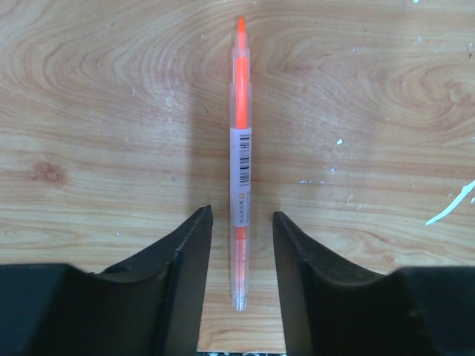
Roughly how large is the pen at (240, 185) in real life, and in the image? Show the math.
True size ≈ 15.3 cm
Endpoints: (240, 18), (240, 311)
Apparent size = 311 - 18 = 293 px
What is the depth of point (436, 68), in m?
0.131
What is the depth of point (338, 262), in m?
0.083
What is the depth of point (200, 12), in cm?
12.1
